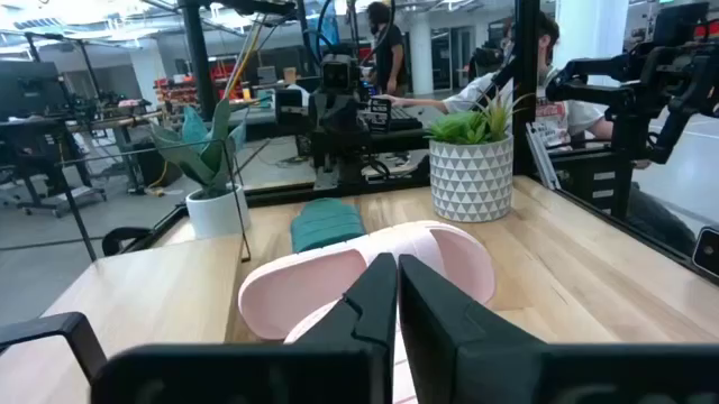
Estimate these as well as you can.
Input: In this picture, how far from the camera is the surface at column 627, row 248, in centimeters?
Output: Approximately 54.1 cm
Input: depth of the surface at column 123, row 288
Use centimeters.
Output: Approximately 38.7 cm
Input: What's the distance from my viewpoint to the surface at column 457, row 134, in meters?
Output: Approximately 0.697 m
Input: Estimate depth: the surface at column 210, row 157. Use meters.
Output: Approximately 0.648 m
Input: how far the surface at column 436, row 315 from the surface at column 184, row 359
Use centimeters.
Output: Approximately 4.6 cm
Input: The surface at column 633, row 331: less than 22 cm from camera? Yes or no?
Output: No
